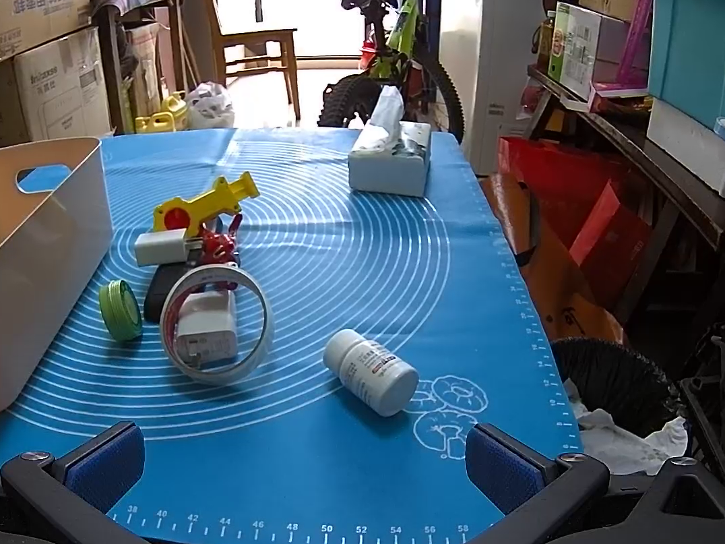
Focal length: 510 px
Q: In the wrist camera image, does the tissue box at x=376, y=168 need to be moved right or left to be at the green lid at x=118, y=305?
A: left
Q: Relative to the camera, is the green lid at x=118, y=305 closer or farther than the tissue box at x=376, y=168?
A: closer
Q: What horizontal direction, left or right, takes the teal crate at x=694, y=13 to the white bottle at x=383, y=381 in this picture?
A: left
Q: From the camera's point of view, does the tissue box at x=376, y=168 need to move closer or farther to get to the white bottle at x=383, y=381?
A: closer
